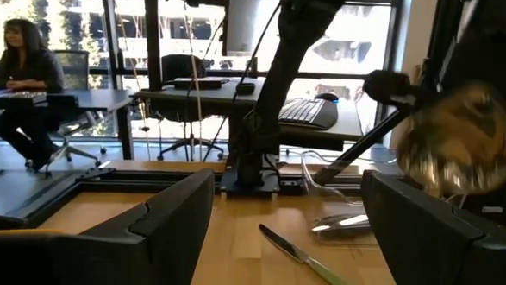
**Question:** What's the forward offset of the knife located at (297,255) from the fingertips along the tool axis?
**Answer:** ~24.3 centimeters.

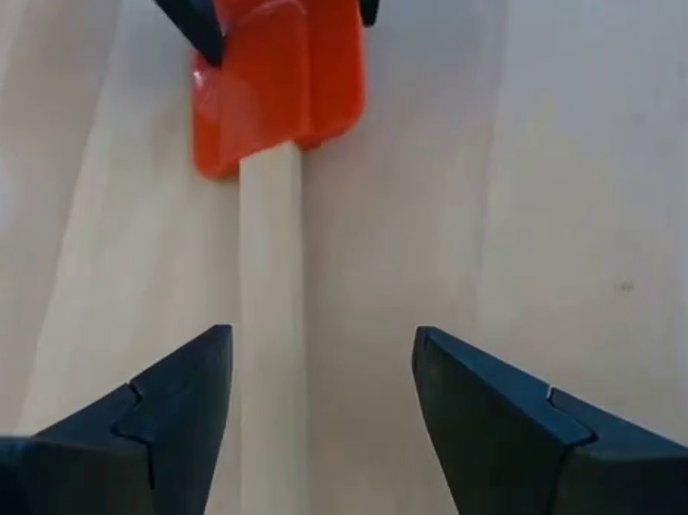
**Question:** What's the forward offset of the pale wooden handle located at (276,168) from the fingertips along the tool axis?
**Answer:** ~5.4 centimeters.

